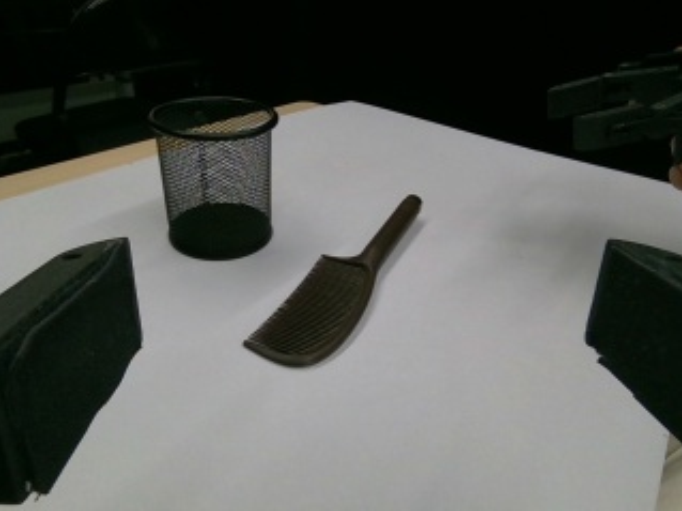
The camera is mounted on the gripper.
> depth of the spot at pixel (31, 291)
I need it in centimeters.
Close to 6.6 cm.
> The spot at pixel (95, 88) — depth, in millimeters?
The spot at pixel (95, 88) sits about 1434 mm away.
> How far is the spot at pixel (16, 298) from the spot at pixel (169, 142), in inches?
My estimate is 10.2 in.
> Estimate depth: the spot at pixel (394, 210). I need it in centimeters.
Around 40.0 cm.
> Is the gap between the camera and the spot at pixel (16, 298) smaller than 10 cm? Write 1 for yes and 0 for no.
1
